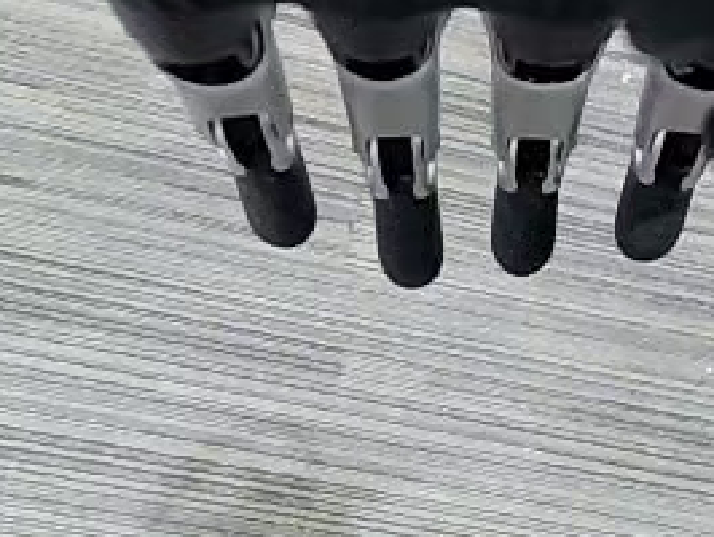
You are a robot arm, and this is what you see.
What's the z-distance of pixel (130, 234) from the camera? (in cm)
Approx. 59.5 cm
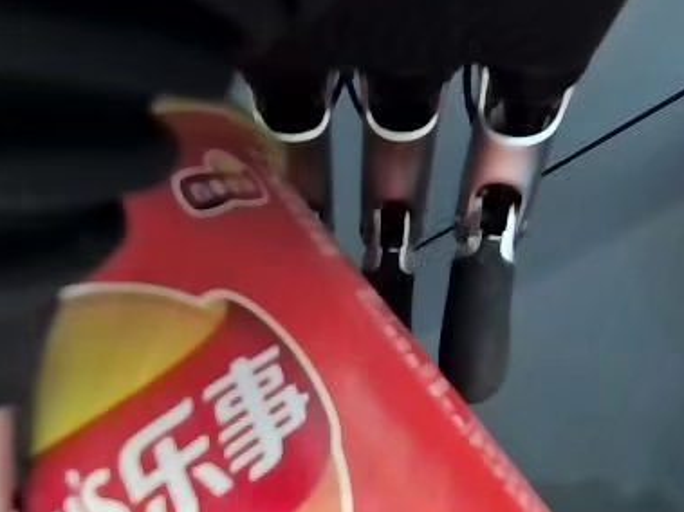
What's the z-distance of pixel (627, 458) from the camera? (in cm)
Approx. 27.4 cm
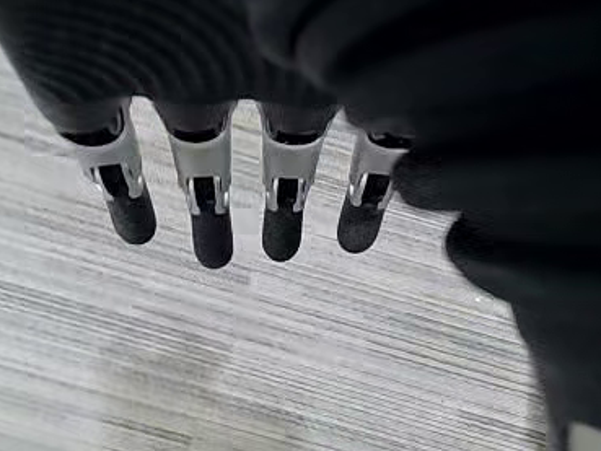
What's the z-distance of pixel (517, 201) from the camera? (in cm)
Approx. 6.4 cm
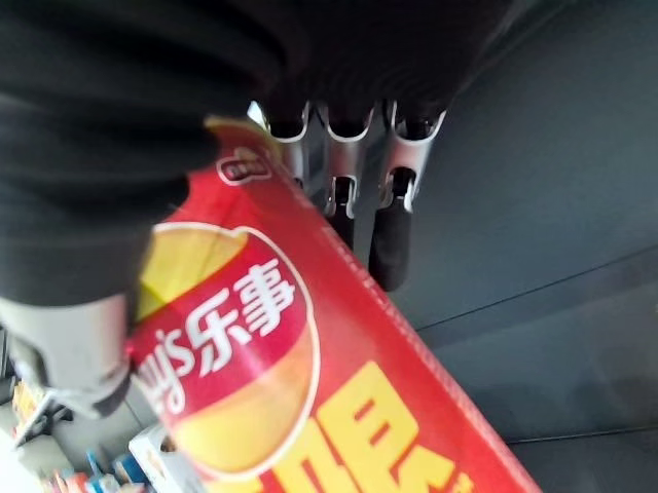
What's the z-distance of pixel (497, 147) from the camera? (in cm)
Approx. 42.5 cm
